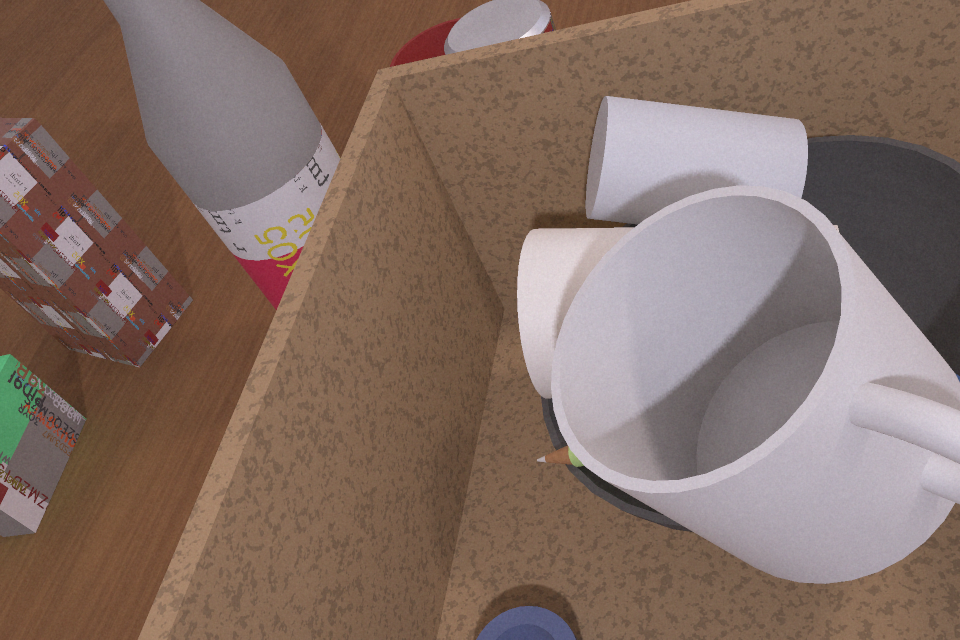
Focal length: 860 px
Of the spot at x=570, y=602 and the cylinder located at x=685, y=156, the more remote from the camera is the spot at x=570, y=602.
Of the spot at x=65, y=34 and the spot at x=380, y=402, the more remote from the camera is the spot at x=65, y=34.
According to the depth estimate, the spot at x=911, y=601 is 0.336 metres from the camera.
